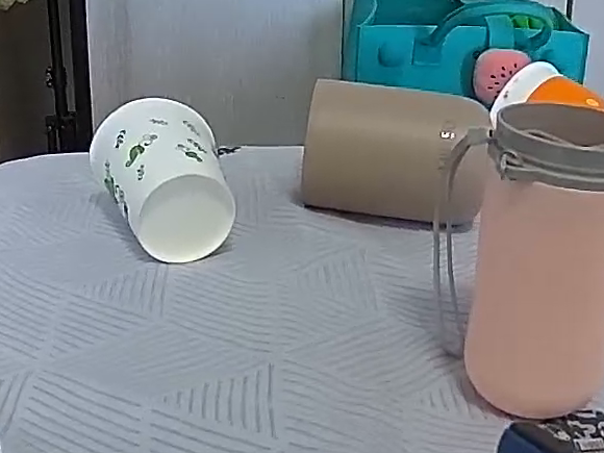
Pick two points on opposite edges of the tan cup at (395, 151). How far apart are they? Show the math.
Actual size ≈ 7.4 cm
Endpoints: (387, 218), (404, 88)
Size in pixels = √((404 - 387)² + (218 - 88)²) = 131 px
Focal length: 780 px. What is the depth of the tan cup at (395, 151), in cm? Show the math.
Distance = focal length · actual size / size in pixels = 780 · 7.4 / 131 = 44.1 cm
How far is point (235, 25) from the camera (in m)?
1.006
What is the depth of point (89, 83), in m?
1.025
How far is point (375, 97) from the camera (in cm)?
42.6
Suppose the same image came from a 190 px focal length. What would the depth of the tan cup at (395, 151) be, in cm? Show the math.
Distance = focal length · actual size / size in pixels = 190 · 7.4 / 131 = 10.7 cm
